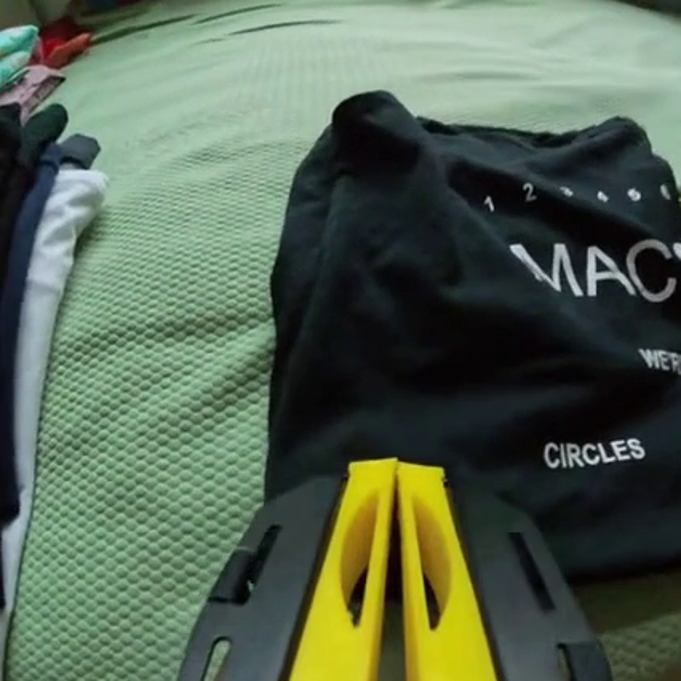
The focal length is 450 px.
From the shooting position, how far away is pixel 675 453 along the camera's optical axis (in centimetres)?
18.7

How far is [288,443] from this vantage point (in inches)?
8.45

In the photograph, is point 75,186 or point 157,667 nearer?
point 157,667

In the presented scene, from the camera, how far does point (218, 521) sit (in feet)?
0.69

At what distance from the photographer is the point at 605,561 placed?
164 millimetres

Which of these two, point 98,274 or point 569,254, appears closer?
point 569,254

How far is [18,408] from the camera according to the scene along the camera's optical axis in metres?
0.24

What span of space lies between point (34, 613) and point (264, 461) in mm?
163

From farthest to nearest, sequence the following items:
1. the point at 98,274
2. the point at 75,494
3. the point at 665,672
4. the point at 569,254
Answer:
1. the point at 98,274
2. the point at 569,254
3. the point at 75,494
4. the point at 665,672

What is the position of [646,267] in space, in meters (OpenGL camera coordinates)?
(0.190, 0.060, -0.250)

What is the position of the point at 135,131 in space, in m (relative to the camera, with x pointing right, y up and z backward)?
(-0.227, 0.244, -0.469)

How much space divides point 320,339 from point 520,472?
4.71 inches

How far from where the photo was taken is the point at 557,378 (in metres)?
0.21

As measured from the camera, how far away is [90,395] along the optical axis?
0.26 m

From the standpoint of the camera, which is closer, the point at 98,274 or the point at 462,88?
the point at 98,274

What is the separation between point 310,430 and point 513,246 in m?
0.16

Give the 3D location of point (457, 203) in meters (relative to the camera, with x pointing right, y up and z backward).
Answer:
(0.069, 0.087, -0.273)

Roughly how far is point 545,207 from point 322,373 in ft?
0.60

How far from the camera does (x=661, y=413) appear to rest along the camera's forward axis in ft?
0.66

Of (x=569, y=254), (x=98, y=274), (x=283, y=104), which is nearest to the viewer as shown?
(x=569, y=254)

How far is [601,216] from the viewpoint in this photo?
0.866ft

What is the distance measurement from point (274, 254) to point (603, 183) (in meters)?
0.23

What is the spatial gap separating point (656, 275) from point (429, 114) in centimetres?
26.2
